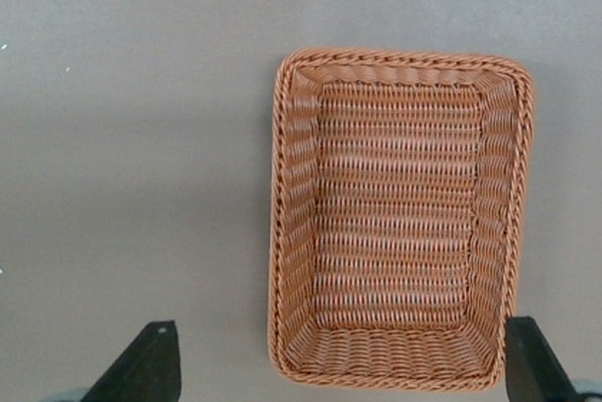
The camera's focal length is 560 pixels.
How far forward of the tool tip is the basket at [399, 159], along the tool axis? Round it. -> About 42 centimetres.
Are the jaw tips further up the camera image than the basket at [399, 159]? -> No.
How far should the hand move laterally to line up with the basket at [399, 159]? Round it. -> Right by 4 centimetres.
